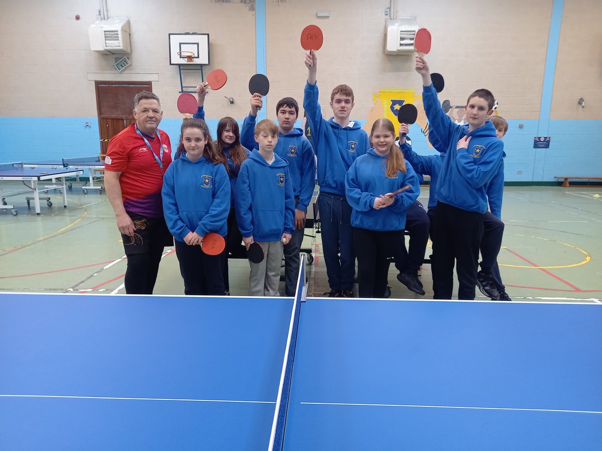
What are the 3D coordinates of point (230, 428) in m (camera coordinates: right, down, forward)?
(-0.18, 0.50, 0.95)

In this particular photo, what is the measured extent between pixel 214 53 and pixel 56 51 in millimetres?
4224

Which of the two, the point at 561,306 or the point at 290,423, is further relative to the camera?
the point at 561,306

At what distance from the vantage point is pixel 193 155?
2.52 metres

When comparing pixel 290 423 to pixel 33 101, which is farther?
pixel 33 101

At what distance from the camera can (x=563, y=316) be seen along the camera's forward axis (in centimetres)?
155

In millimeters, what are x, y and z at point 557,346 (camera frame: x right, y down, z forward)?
(891, 421, 1332)

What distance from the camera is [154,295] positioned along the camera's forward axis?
1.73 metres

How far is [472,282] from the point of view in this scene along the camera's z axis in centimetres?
270

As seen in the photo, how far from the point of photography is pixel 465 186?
2535 mm

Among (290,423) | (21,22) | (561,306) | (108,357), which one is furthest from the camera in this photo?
(21,22)

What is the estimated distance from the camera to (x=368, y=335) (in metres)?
1.39

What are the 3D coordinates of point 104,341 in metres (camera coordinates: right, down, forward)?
(-0.69, 0.41, 1.35)

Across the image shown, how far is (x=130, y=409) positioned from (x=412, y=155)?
2934 millimetres

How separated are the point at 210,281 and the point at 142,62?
32.1ft

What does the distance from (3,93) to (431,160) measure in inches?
474

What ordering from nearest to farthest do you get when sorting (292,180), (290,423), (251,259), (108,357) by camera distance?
(290,423) < (108,357) < (251,259) < (292,180)

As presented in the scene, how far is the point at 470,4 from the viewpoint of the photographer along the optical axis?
9953 mm

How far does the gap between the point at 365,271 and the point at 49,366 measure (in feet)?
6.73

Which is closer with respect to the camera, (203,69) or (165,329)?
(165,329)

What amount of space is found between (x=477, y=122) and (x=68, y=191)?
1017 cm

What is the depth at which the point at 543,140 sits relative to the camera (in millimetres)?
10617

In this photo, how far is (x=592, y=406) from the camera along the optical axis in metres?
1.04
